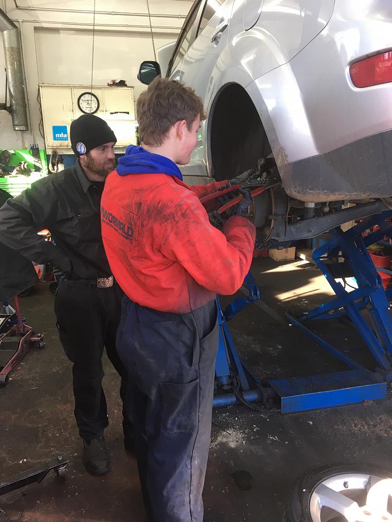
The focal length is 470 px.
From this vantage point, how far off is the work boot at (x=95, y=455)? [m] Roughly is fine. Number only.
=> 2.5
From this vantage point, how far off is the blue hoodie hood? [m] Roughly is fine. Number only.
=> 1.7
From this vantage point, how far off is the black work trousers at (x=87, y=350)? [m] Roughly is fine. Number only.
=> 2.4
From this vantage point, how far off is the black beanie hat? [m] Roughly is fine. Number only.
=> 2.4
